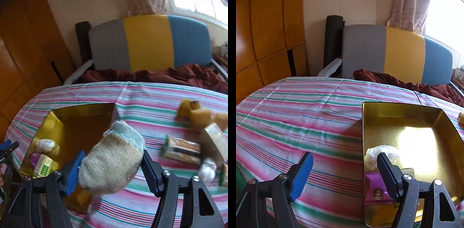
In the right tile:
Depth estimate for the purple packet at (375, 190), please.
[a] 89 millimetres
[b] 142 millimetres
b
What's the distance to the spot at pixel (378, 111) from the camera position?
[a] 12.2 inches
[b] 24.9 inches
a
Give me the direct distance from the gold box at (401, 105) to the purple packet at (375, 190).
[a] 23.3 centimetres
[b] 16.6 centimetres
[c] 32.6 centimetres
a
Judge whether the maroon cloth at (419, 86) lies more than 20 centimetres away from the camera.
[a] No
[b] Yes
b
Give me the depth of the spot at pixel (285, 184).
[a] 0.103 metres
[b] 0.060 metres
b
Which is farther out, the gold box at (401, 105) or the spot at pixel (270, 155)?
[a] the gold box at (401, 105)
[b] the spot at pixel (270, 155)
a
